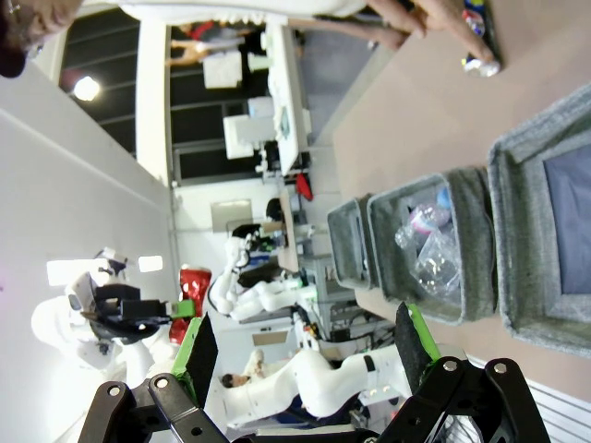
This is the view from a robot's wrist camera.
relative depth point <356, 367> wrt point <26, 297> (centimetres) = -74
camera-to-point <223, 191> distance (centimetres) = 581
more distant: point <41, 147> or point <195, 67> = point <195, 67>
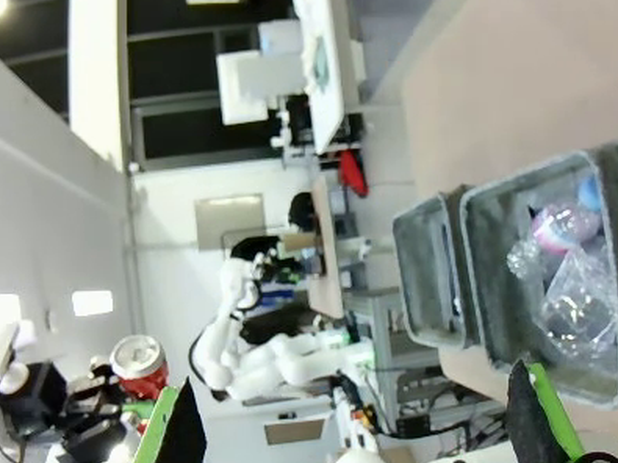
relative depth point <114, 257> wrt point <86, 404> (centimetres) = 477
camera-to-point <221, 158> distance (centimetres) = 588
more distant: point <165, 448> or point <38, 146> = point <38, 146>
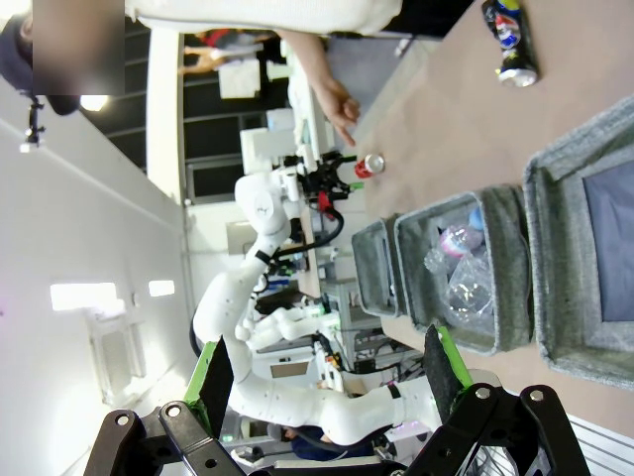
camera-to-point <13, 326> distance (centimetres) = 148
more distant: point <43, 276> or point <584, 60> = point <43, 276>
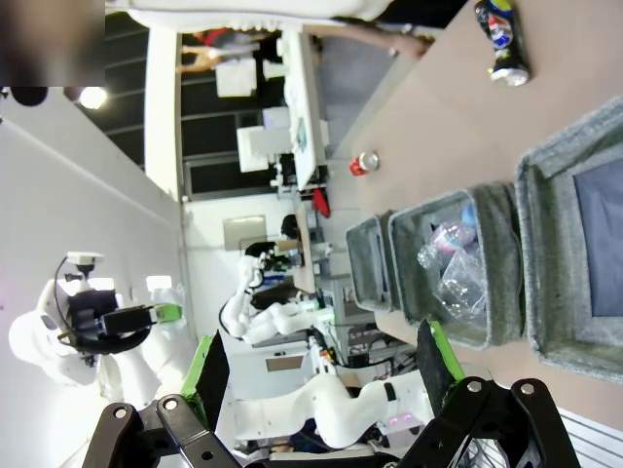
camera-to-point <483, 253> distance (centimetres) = 41
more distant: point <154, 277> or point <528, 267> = point <154, 277>
